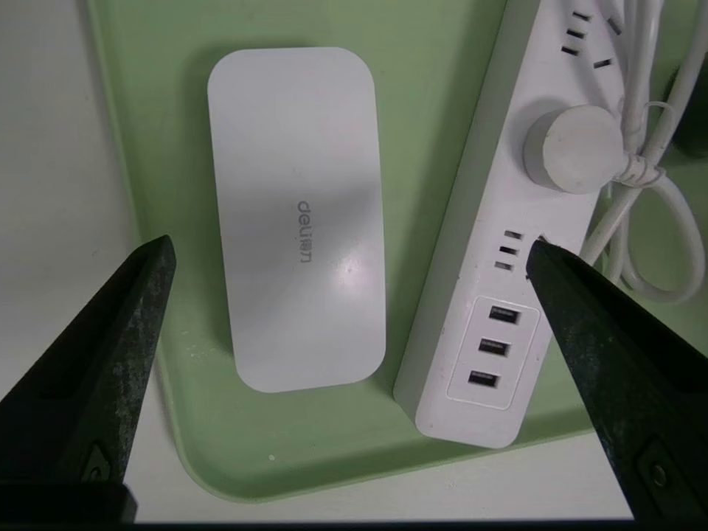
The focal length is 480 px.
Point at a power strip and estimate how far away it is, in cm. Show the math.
Location: (480, 334)
Endpoints: (450, 197), (584, 236)
Size in pixels = √((584 - 450)² + (236 - 197)²) = 140 px
Physical size ≈ 5.5 cm
Distance from the camera = focal length · physical size / size in pixels = 480 · 5.5 / 140 = 18.9 cm
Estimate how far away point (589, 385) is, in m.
0.096
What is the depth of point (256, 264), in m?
0.176
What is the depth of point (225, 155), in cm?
16.9
